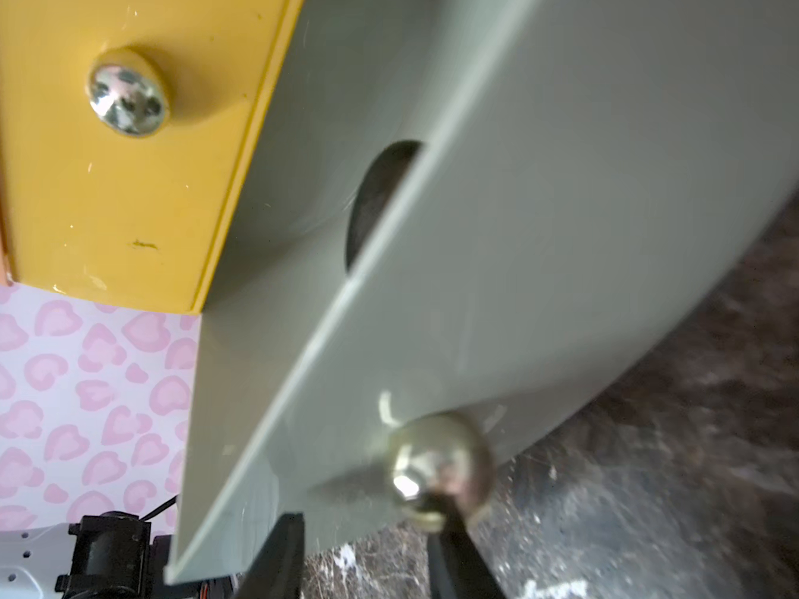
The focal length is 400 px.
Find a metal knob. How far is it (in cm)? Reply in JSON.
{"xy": [128, 92], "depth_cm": 11.8}
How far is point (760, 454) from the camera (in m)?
0.089
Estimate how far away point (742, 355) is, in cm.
9.4
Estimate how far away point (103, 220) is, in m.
0.162
